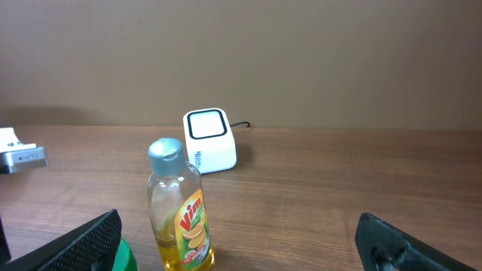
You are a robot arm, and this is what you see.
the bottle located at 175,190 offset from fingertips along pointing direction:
11.4 cm
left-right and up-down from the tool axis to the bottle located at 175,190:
6.0 cm left; 7.2 cm down
